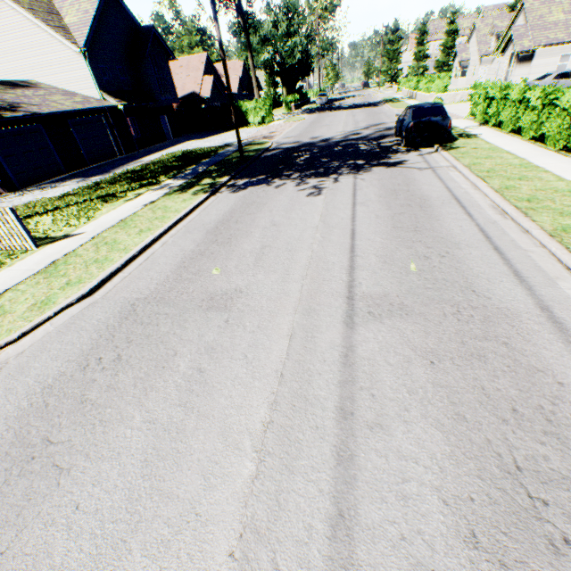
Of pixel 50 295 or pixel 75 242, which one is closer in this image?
pixel 50 295

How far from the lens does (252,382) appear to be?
142 inches

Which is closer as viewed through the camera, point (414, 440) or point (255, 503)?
point (255, 503)

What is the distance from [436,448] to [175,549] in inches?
97.0

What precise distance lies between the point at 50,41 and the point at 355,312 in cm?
2946

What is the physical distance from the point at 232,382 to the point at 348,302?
2.24 meters

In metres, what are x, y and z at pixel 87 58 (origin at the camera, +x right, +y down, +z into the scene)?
(-14.07, -16.17, 20.33)

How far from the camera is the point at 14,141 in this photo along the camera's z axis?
16.3 m

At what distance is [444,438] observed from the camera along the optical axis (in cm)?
279

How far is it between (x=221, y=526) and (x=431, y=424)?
219cm

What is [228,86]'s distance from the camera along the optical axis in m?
13.5

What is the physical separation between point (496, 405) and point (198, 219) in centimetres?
834

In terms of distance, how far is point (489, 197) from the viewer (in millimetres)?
7551

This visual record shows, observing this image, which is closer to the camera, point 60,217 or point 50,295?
point 50,295

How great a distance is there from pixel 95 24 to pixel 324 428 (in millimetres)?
30471

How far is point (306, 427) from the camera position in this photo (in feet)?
10.00

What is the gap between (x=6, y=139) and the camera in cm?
1591

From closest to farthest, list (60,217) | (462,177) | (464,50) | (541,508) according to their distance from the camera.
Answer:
(541,508)
(462,177)
(60,217)
(464,50)

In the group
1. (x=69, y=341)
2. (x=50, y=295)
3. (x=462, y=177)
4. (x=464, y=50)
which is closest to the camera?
(x=69, y=341)

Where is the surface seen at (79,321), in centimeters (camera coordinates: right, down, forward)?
(-369, 65, 513)

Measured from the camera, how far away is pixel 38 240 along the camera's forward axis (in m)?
9.03

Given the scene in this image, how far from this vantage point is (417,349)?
3.75m

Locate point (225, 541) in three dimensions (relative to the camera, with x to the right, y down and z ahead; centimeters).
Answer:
(-50, 211, 236)
